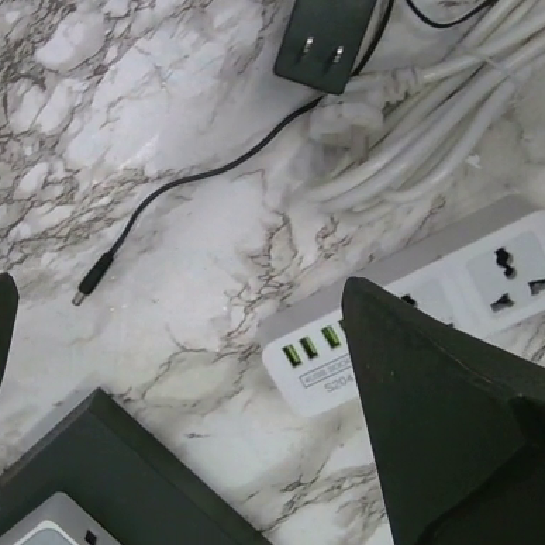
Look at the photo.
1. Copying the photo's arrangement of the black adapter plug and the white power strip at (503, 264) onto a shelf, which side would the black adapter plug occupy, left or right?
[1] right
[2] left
[2]
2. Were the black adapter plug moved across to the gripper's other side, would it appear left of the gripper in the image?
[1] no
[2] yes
[2]
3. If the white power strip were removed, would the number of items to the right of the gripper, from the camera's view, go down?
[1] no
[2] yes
[2]
